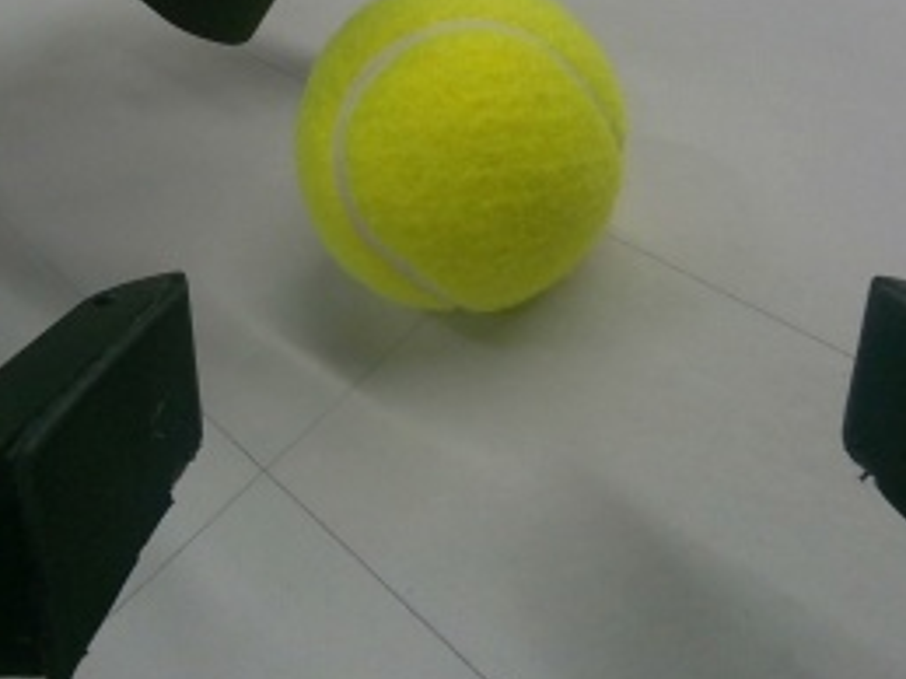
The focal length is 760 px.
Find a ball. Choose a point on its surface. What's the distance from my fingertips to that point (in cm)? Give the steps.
Where the fingertips would meet: pixel (510, 316), depth: about 11.2 cm
Ball: pixel (463, 145), depth: about 12.5 cm
Forward = object depth - fingertip depth = 12.5 - 11.2 = 1.3 cm
Right of the fingertips: about -0.7 cm
Down from the fingertips: about -2.7 cm
Total distance = sqrt(forward^2 + right^2 + down^2) = sqrt(1.3^2 + (-0.7)^2 + (-2.7)^2) = 3.1 cm
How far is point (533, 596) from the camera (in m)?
0.130
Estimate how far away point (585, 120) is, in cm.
13.1
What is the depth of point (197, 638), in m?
0.132
